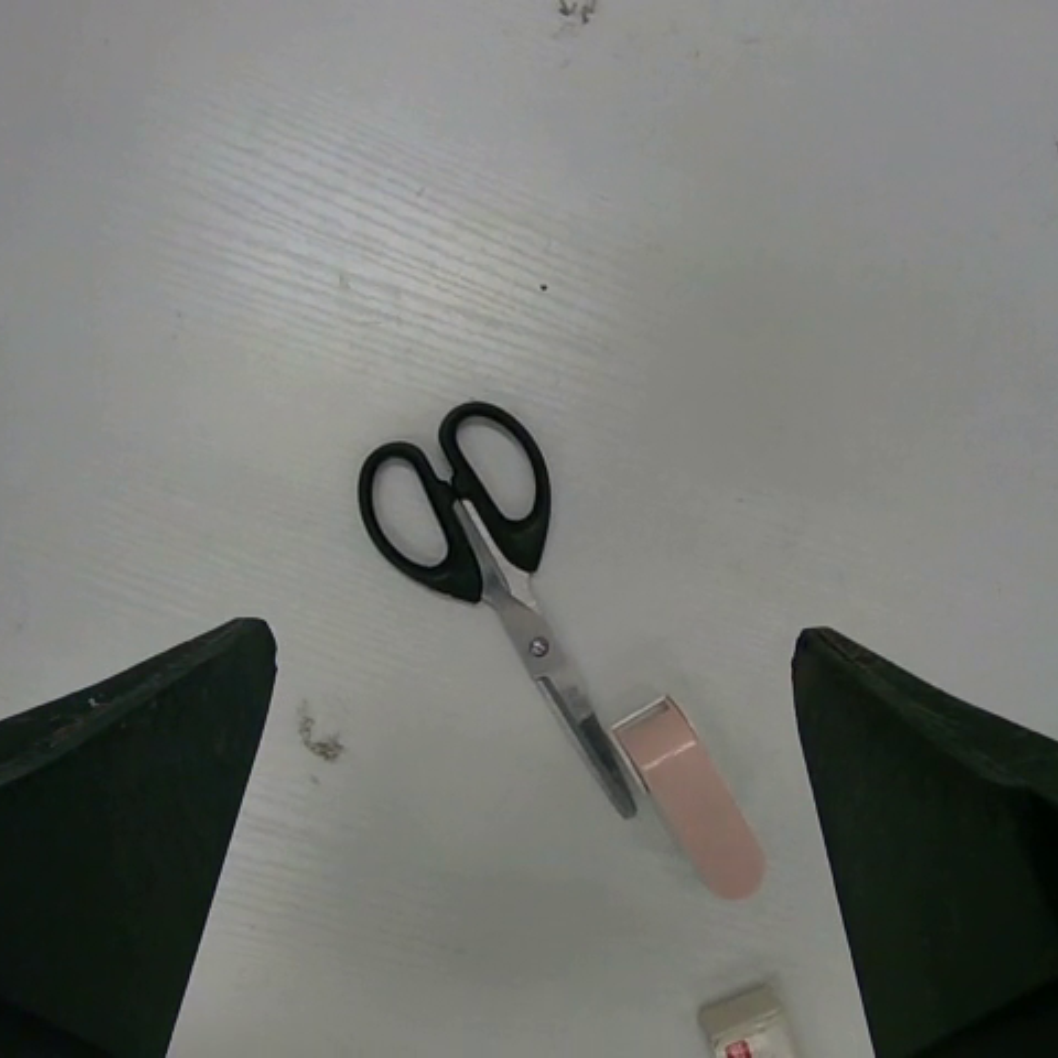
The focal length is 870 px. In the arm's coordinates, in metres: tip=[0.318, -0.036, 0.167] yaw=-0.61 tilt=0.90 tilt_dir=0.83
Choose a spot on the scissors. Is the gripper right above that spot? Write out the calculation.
Scissors: pixel (492, 549)
Where the gripper would land: (473, 594)
Offset right in the image ≈ 0.006 m
Offset up in the image ≈ 0.015 m
Image right, in the arm's axes = (cos(yaw), sin(yaw)) = (cos(-0.61), sin(-0.61)) = (0.820, -0.573)
Image up, in the arm's axes = (-sin(yaw), cos(yaw)) = (0.573, 0.820)
Move = offset right × image right + offset up × image up = 0.006 × (0.820, -0.573) + 0.015 × (0.573, 0.820) = (0.014, 0.009) m
Goal = tip + move = (0.318, -0.036) + (0.014, 0.009) = (0.332, -0.027) m
Distance to move = √(0.014² + 0.009²) = 0.017 m
Lined up (within 0.02 m)? 0.017 < 0.02, so yes
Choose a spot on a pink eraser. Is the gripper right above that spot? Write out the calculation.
Pink eraser: pixel (660, 739)
Where the gripper would land: (473, 594)
Offset right in the image ≈ 0.061 m
Offset up in the image ≈ -0.047 m
Image right, in the arm's axes = (cos(yaw), sin(yaw)) = (cos(-0.61), sin(-0.61)) = (0.820, -0.573)
Image up, in the arm's axes = (-sin(yaw), cos(yaw)) = (0.573, 0.820)
Move = offset right × image right + offset up × image up = 0.061 × (0.820, -0.573) + (-0.047) × (0.573, 0.820) = (0.023, -0.073) m
Goal = tip + move = (0.318, -0.036) + (0.023, -0.073) = (0.341, -0.109) m
Distance to move = √(0.023² + (-0.073)²) = 0.077 m
Lined up (within 0.02 m)? 0.077 ≥ 0.02, so no
